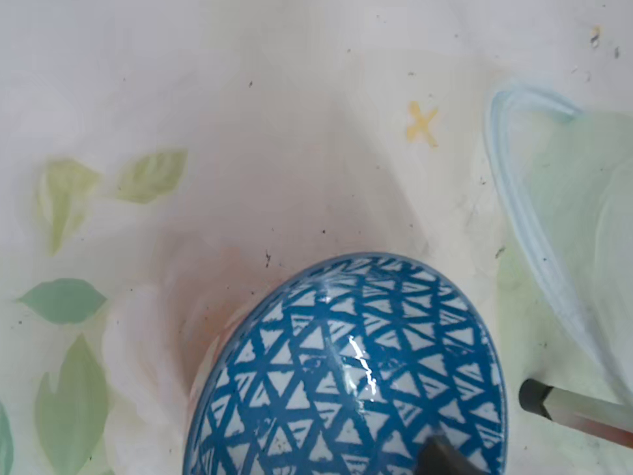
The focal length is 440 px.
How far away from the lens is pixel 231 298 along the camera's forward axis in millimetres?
178

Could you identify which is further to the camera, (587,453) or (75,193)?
(587,453)

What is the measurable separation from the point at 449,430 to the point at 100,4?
0.643 ft

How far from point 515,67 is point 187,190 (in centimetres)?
19.3

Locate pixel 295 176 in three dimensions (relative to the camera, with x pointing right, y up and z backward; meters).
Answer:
(-0.011, 0.025, -0.193)

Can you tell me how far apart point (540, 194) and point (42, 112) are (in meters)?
0.257

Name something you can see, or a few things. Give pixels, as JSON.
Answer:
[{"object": "navy bowl", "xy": [338, 416]}]

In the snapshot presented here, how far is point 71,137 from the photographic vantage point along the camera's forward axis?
141 mm

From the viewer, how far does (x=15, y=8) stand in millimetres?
129

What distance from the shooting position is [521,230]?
27.0 centimetres

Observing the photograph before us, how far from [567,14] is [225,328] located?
10.05 inches

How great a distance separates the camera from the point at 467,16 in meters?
0.245

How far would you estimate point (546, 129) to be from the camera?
27.9 centimetres

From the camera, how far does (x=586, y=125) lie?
11.72 inches

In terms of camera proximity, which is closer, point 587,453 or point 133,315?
point 133,315

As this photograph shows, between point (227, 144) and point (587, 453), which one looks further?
point (587, 453)

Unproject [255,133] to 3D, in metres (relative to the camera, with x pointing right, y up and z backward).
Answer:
(-0.026, 0.041, -0.181)

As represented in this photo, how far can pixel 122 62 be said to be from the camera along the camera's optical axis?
0.150 meters
